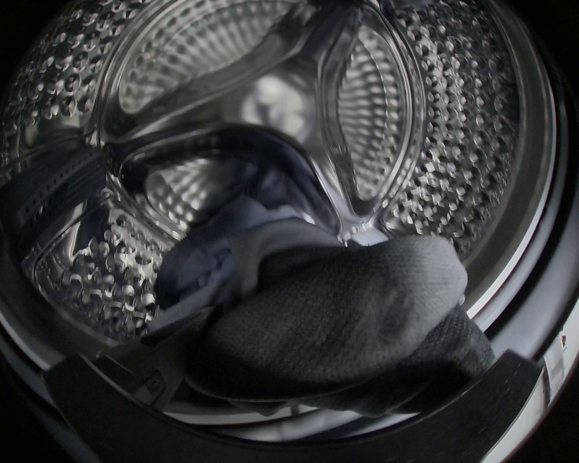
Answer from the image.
the surface at (333, 183) camera range: 22.3 cm.
closer one (the surface at (216, 99), the surface at (429, 228)): The surface at (216, 99).
the surface at (264, 156) depth from viewpoint: 18.5 cm.
the surface at (310, 144)/the surface at (298, 95) closer to camera: The surface at (298, 95).
sensor-to-surface at (413, 163) distance: 22.6 cm.
